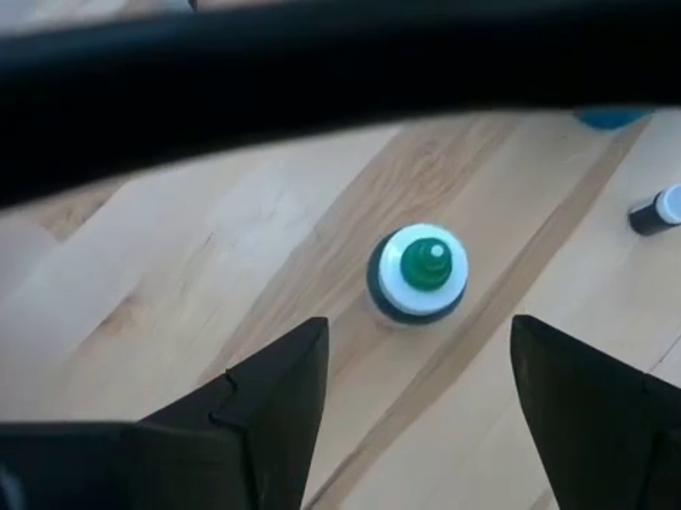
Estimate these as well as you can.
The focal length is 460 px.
[request] Pulled directly away from the camera, would the green food coloring bottle at <420, 274> lead the way ahead of the dark bottle at <673, 207>?
[reply] no
[request] Numbering the items starting from the image's left edge, which gets number 1, the dark bottle at <673, 207> or the green food coloring bottle at <420, 274>?
[reply] the green food coloring bottle
[request] If x runs from the photo's left edge rightward, is the dark bottle at <673, 207>'s x minus the green food coloring bottle at <420, 274>'s x negative?
[reply] no
